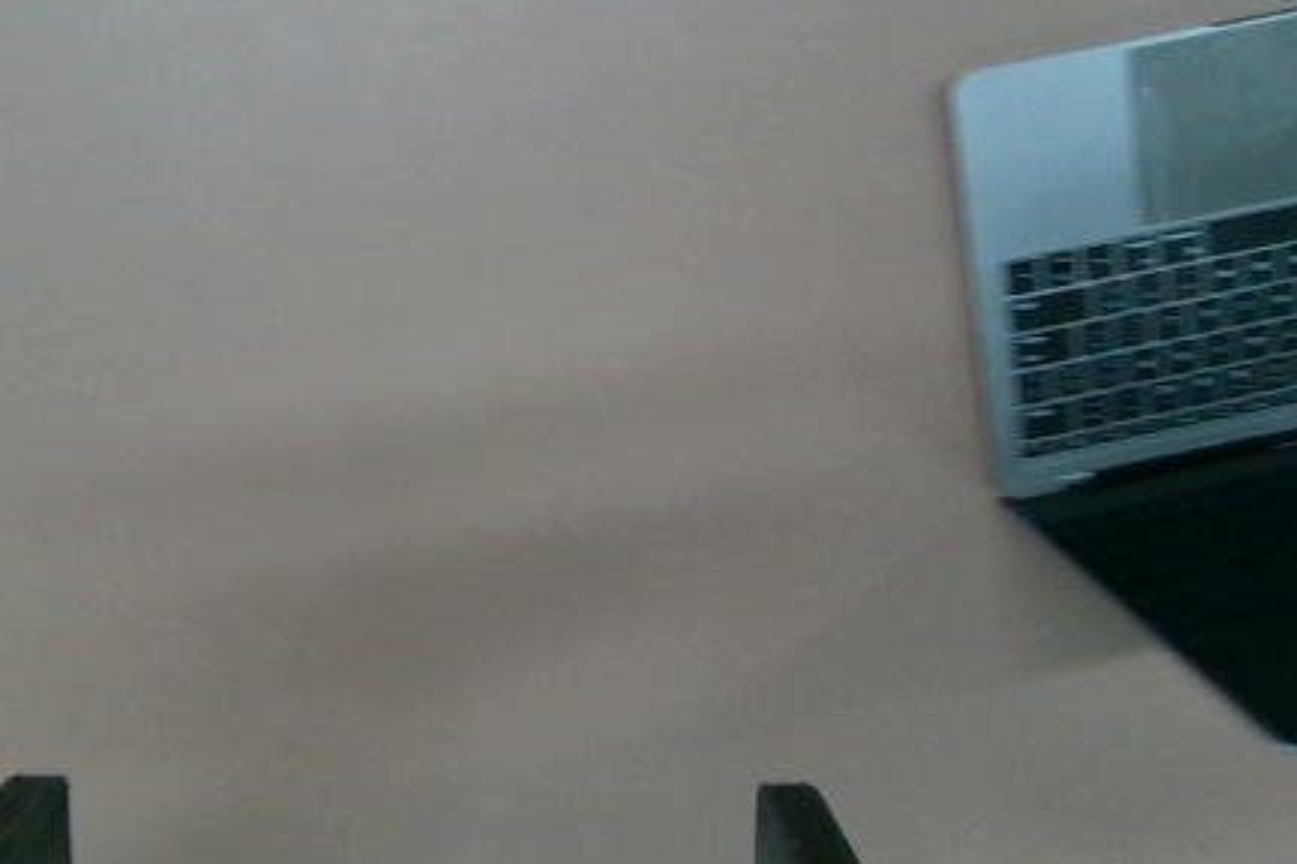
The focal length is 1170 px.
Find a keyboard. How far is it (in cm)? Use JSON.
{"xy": [1235, 314], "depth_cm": 56.6}
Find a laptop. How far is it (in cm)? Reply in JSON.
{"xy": [1208, 203], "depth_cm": 55.5}
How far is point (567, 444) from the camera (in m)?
0.565
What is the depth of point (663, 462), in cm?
56.9
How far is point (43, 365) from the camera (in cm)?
54.4
